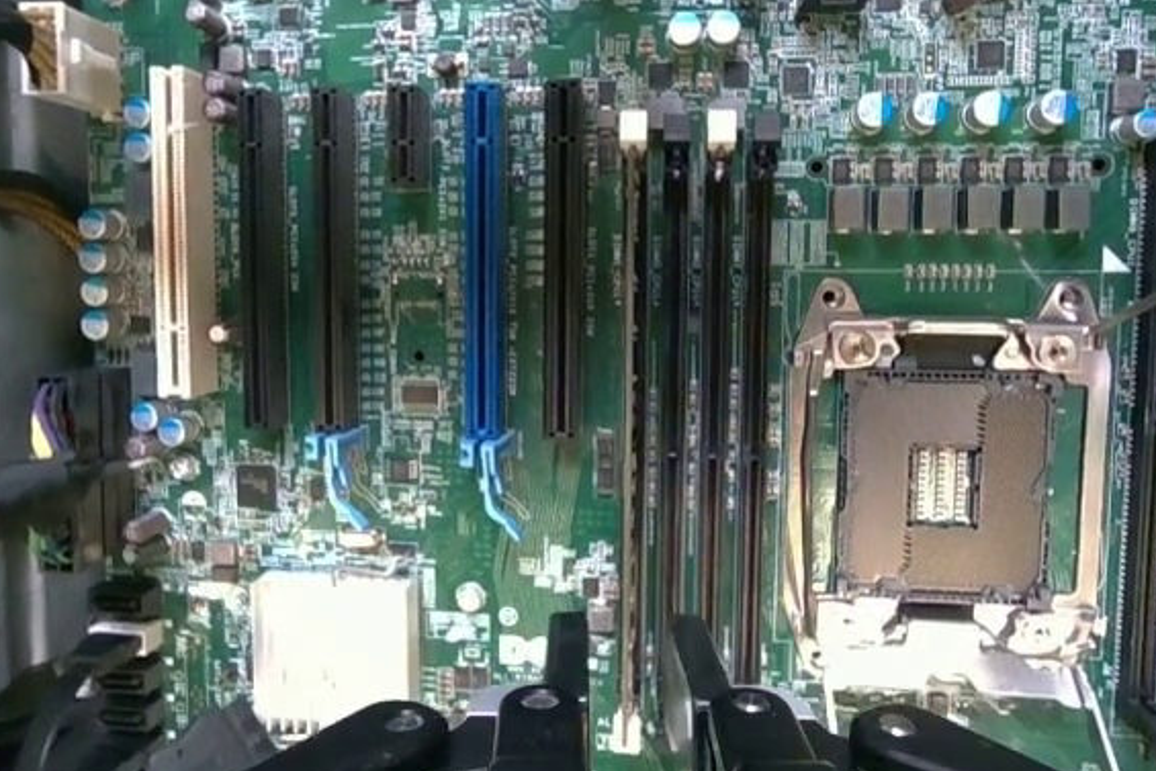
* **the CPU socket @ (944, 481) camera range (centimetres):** 20.3
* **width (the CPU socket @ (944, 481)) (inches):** 3.0
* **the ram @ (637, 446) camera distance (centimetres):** 21.1
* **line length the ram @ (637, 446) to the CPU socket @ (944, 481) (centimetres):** 7.8
